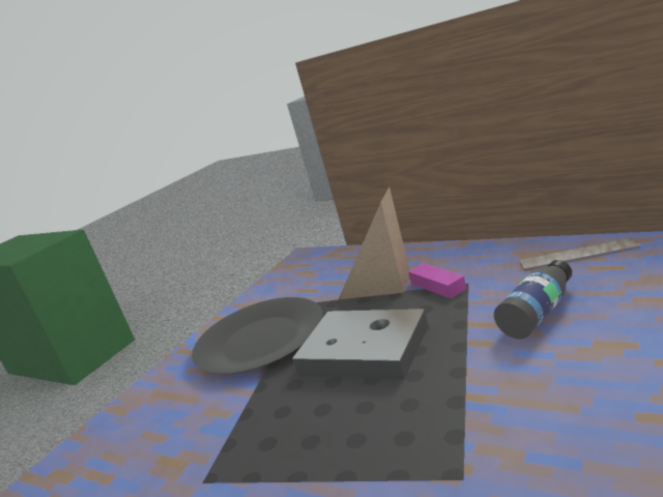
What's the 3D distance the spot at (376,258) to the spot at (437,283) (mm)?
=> 93
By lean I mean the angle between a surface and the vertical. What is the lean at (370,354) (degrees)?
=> 89
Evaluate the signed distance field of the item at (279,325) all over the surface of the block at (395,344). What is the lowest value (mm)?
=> 6
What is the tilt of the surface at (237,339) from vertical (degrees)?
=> 90
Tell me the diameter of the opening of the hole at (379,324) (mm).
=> 26
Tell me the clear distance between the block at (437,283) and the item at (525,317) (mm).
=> 92
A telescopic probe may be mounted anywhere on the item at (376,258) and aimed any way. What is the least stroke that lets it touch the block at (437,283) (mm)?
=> 7
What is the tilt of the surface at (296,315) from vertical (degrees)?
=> 70
